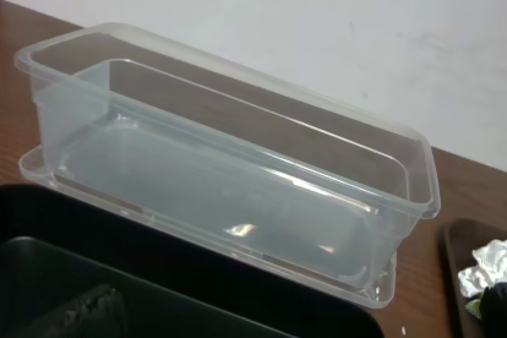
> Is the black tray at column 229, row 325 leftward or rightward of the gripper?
left
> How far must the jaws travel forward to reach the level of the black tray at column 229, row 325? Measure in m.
0.123 meters
